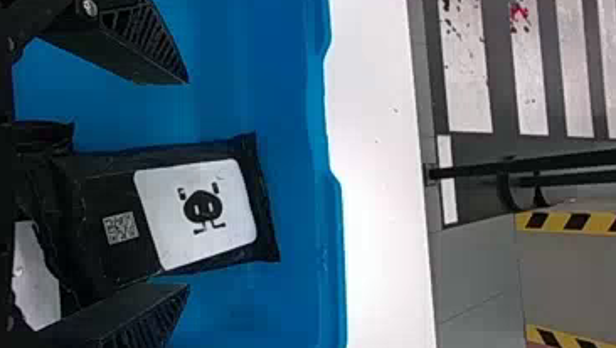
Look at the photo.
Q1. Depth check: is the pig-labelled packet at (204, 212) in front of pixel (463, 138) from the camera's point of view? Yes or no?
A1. yes

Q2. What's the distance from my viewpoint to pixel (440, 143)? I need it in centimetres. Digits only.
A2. 165.2

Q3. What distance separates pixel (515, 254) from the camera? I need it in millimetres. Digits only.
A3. 1996

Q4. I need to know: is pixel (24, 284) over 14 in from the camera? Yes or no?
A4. no

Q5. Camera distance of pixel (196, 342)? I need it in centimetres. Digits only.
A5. 22.8

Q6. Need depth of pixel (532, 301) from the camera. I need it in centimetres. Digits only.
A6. 196.0

